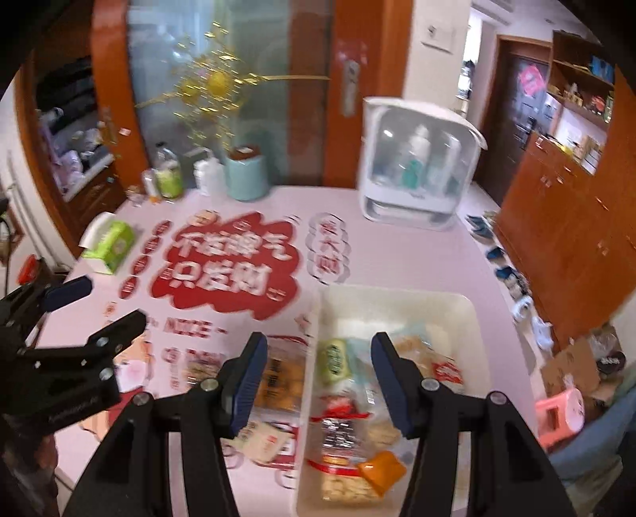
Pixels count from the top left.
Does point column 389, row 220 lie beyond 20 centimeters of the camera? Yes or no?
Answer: Yes
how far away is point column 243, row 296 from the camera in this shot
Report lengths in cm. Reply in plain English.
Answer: I'd say 42.8 centimeters.
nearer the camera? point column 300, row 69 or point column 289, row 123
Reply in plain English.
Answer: Point column 300, row 69 is nearer the lens.
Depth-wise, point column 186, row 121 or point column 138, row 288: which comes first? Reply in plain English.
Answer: Closer: point column 138, row 288
